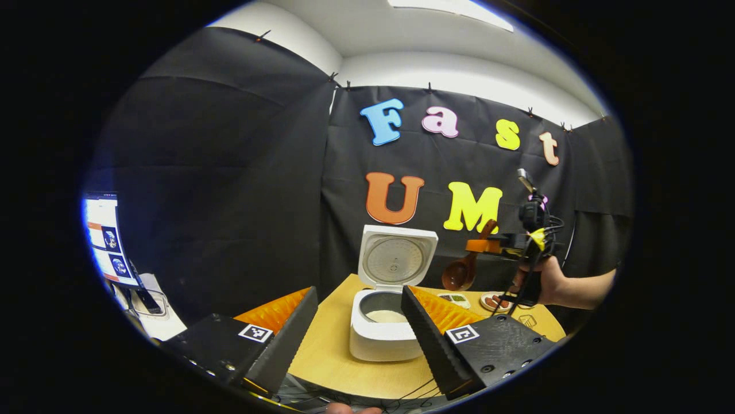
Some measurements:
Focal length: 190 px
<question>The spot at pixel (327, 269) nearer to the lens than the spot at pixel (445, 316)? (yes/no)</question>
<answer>No</answer>
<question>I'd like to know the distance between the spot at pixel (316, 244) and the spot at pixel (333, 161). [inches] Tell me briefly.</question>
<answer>Close to 21.1 inches.</answer>
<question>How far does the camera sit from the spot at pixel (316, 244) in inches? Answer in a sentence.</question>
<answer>It's 39.1 inches away.</answer>
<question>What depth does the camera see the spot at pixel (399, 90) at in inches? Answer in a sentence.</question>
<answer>The spot at pixel (399, 90) sits about 35.2 inches away.</answer>
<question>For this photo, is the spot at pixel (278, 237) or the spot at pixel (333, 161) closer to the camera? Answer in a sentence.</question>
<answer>It's the spot at pixel (278, 237).</answer>
